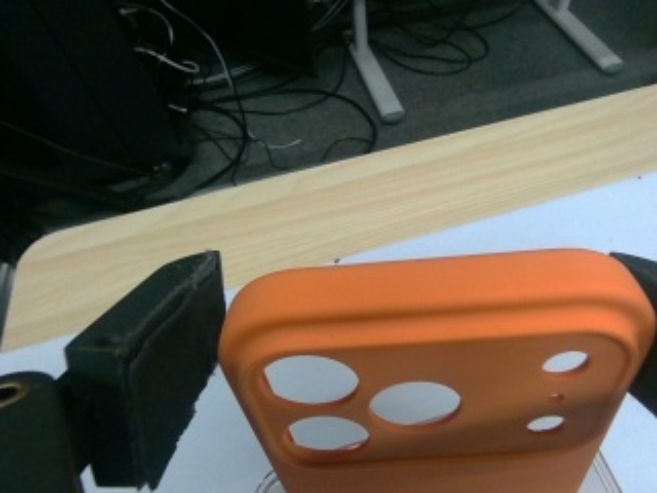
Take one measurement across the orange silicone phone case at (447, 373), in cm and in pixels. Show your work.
Actual span: about 7.0 cm
Edges: (229, 380), (637, 368)
Apparent span = sqrt((637 - 229)^2 + (380 - 368)^2) = 408 px
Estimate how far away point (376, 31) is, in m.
1.629
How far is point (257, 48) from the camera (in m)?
1.358
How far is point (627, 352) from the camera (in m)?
0.072
